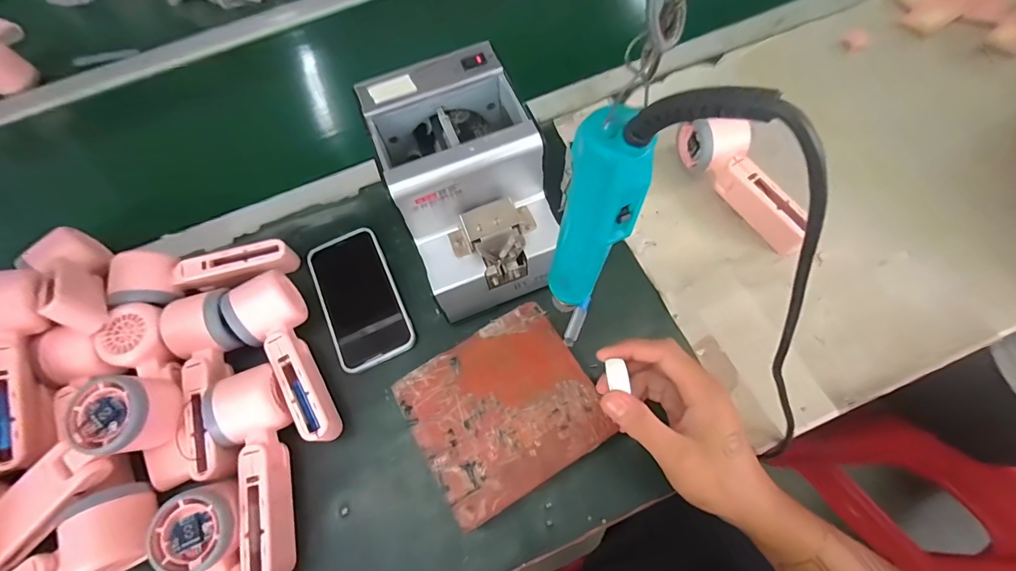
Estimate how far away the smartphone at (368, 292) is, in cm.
43.7
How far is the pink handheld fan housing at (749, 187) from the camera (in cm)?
43.6
